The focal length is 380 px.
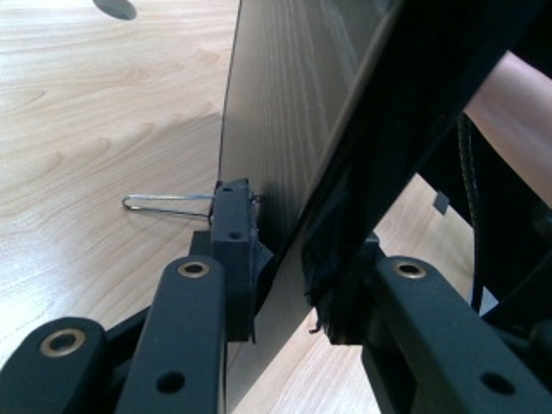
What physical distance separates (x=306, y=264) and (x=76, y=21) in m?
0.40

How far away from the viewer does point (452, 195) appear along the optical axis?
566 mm

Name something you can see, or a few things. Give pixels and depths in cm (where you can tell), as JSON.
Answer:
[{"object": "bare wooden tabletop", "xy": [4, 156], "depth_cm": 24.1}, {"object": "board", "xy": [288, 130]}]

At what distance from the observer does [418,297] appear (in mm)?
71

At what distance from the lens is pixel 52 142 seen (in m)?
0.27

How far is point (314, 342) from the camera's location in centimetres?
29.8

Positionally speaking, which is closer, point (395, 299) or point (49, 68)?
point (395, 299)

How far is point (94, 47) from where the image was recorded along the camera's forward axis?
1.145 ft

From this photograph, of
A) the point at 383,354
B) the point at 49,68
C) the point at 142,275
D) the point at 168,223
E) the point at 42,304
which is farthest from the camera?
the point at 49,68

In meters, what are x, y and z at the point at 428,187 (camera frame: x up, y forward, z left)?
(0.028, 0.553, -0.214)

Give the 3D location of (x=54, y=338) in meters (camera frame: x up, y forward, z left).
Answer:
(-0.022, 0.058, 0.036)

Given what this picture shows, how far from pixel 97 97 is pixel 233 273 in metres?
0.29

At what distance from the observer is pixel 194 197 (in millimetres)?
309

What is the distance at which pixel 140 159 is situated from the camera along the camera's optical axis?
304 mm

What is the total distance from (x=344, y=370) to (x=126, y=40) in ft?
1.24

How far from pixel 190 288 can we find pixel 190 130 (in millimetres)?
307

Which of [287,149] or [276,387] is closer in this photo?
[287,149]

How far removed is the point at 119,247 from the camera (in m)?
0.25
